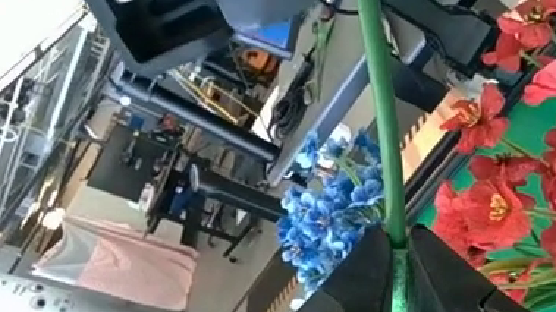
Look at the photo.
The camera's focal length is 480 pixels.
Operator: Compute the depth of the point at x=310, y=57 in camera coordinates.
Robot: 1.24 m
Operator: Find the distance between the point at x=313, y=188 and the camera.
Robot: 0.45 m
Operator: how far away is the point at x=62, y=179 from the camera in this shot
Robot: 5.74 m
